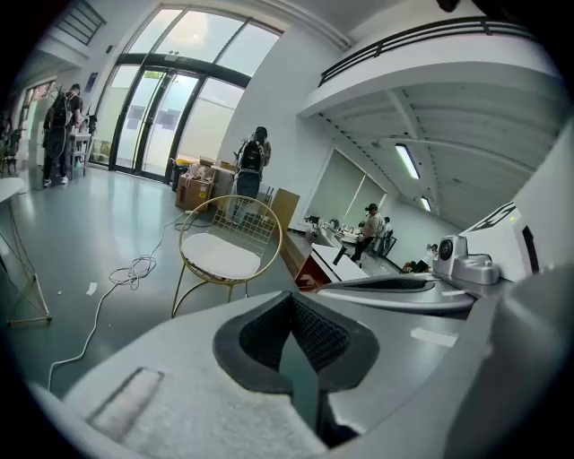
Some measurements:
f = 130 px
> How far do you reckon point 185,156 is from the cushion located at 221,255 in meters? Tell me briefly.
About 2.83 meters.
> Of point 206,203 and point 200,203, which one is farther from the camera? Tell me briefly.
Point 200,203.
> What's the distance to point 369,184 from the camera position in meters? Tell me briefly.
Maybe 4.07 meters.
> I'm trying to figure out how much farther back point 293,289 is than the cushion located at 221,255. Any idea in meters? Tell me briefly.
Looks like 0.63 meters.
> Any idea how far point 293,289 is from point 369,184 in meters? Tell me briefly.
Roughly 4.41 meters in a straight line.
